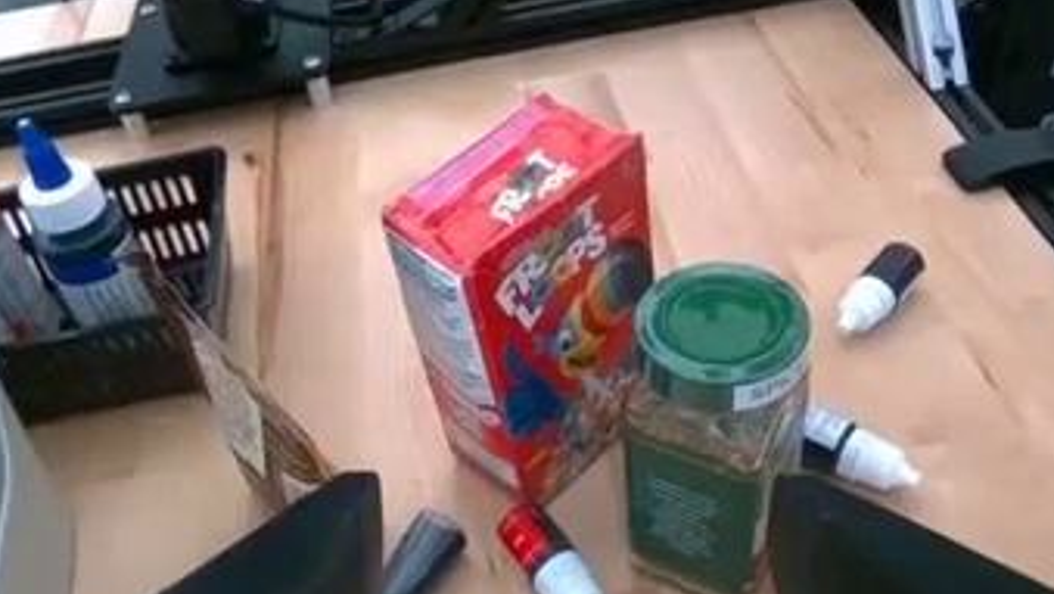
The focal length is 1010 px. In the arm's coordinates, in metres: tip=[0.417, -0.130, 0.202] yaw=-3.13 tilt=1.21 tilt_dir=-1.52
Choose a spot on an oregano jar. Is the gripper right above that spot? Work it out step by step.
Oregano jar: pixel (722, 418)
Going straight down, the gripper lands: below the picture
Gap right in the picture ≈ 0.038 m
Gap up in the picture ≈ 0.114 m
Picture right, in the arm's axes = (cos(yaw), sin(yaw)) = (cos(-3.13), sin(-3.13)) = (-1.000, -0.012)
Picture up, in the arm's axes = (-sin(yaw), cos(yaw)) = (0.012, -1.000)
Move = gap right × picture right + gap up × picture up = 0.038 × (-1.000, -0.012) + 0.114 × (0.012, -1.000) = (-0.037, -0.114) m
Target = tip + move = (0.417, -0.130) + (-0.037, -0.114) = (0.380, -0.244) m
Distance to move = √((-0.037)² + (-0.114)²) = 0.120 m
Lined up (within 0.02 m)? 0.120 ≥ 0.02, so no
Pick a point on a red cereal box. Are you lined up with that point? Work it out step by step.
Red cereal box: pixel (514, 281)
Going straight down, the gripper lands: below the picture
Gap right in the picture ≈ -0.013 m
Gap up in the picture ≈ 0.164 m
Picture right, in the arm's axes = (cos(yaw), sin(yaw)) = (cos(-3.13), sin(-3.13)) = (-1.000, -0.012)
Picture up, in the arm's axes = (-sin(yaw), cos(yaw)) = (0.012, -1.000)
Move = gap right × picture right + gap up × picture up = -0.013 × (-1.000, -0.012) + 0.164 × (0.012, -1.000) = (0.015, -0.164) m
Target = tip + move = (0.417, -0.130) + (0.015, -0.164) = (0.432, -0.294) m
Distance to move = √(0.015² + (-0.164)²) = 0.165 m
Lined up (within 0.02 m)? 0.165 ≥ 0.02, so no
